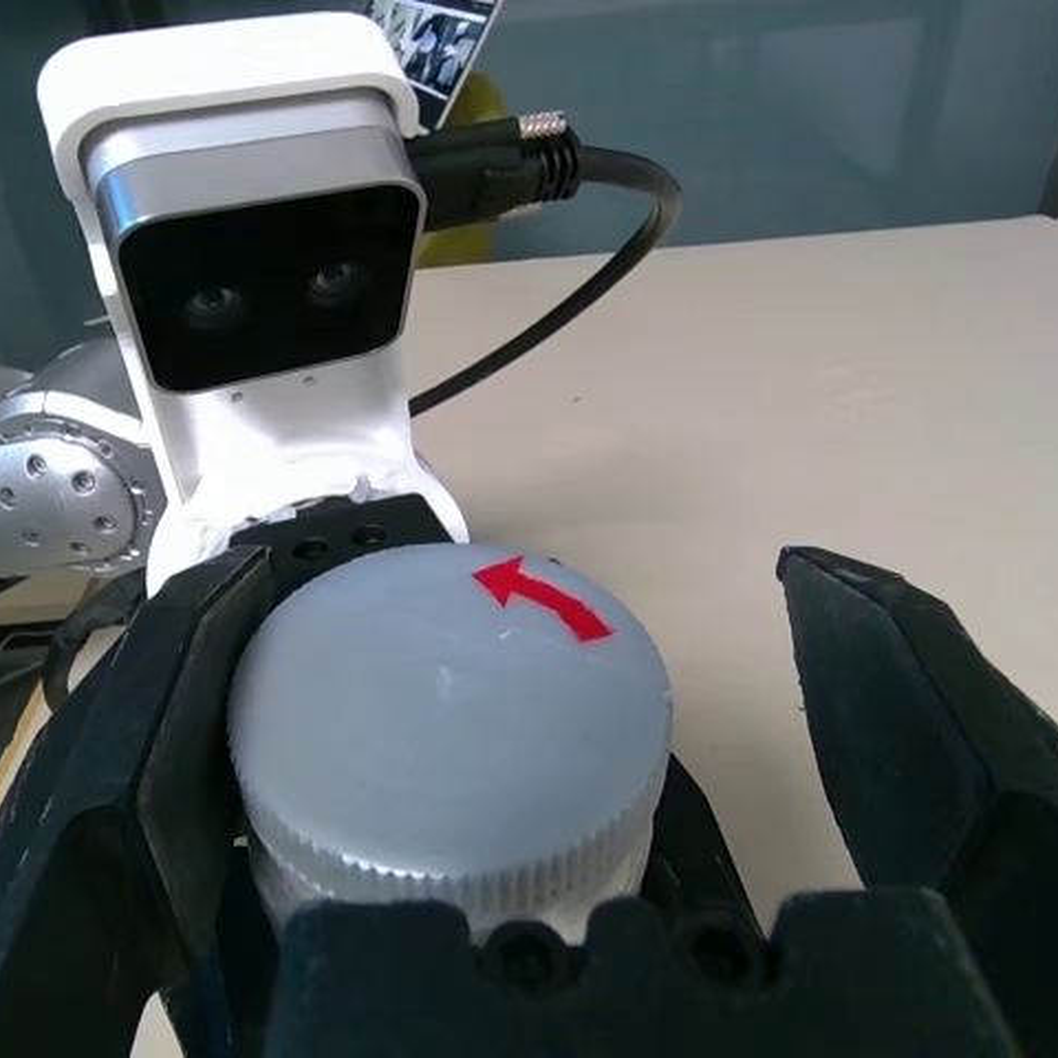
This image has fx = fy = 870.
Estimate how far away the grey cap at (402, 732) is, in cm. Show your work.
Actual span ~ 5.0 cm
Edge pixels: (230, 719), (667, 753)
Span in the image = sqrt((667 - 230)**2 + (753 - 719)**2) = 438 px
Distance = focal length * actual span / span in the image = 870 * 5.0 / 438 = 9.9 cm
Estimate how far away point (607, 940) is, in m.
0.06
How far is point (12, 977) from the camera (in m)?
0.06
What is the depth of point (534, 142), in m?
0.16
